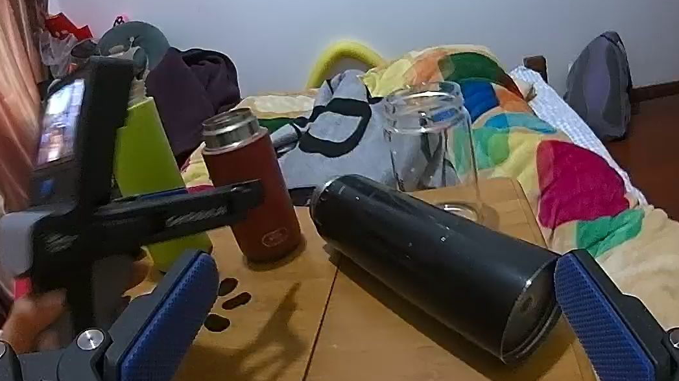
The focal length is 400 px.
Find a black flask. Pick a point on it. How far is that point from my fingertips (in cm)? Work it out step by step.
Where the fingertips would meet: pixel (386, 252), depth ~ 12.9 cm
Black flask: pixel (430, 262), depth ~ 21.0 cm
Ahead = object depth - fingertip depth = 21.0 - 12.9 = 8.1 cm
Right of the fingertips ~ 2.5 cm
Down from the fingertips ~ 2.9 cm
Total distance = sqrt(ahead**2 + right**2 + down**2) = sqrt(8.1**2 + 2.5**2 + 2.9**2) = 9.0 cm
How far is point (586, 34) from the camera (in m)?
1.719
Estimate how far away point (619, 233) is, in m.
0.410
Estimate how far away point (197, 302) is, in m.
0.094
